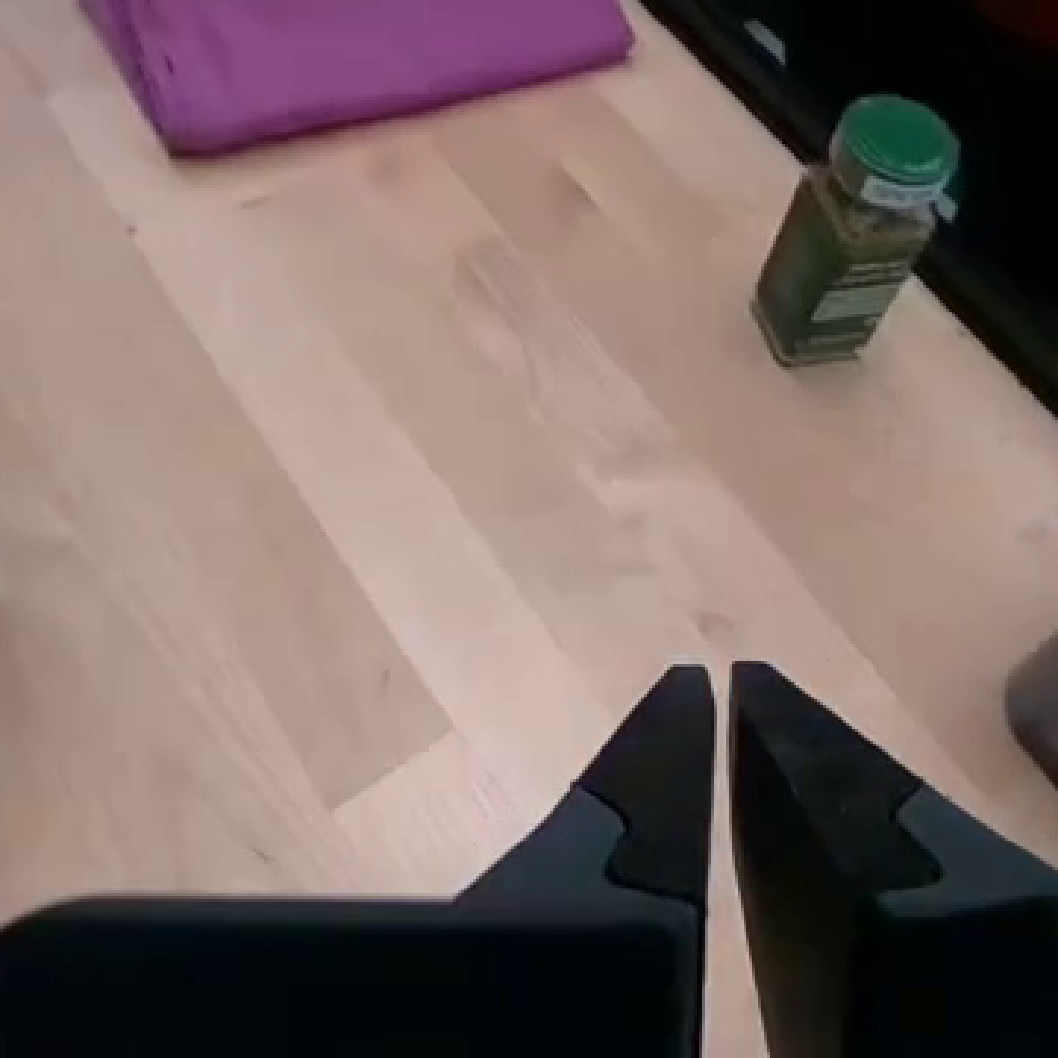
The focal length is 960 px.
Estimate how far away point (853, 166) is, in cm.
33.6
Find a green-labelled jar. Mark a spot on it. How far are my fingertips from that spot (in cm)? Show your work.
Where the fingertips would meet: pixel (715, 696), depth: about 10.9 cm
Green-labelled jar: pixel (862, 221), depth: about 34.8 cm
Forward = object depth - fingertip depth = 34.8 - 10.9 = 23.9 cm
Right of the fingertips: about 7.7 cm
Down from the fingertips: about -13.3 cm
Straight-line distance = sqrt(forward^2 + right^2 + down^2) = sqrt(23.9^2 + 7.7^2 + (-13.3)^2) = 28.4 cm
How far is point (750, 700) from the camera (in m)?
0.09
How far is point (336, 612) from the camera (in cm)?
33.4
